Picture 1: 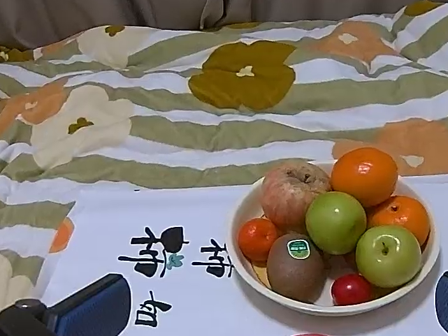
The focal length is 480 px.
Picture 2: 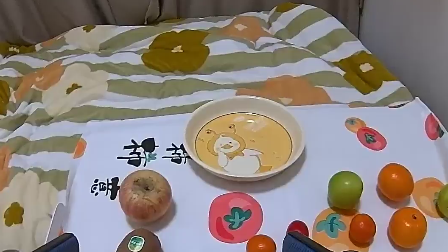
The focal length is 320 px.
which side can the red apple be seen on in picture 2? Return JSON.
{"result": "left"}
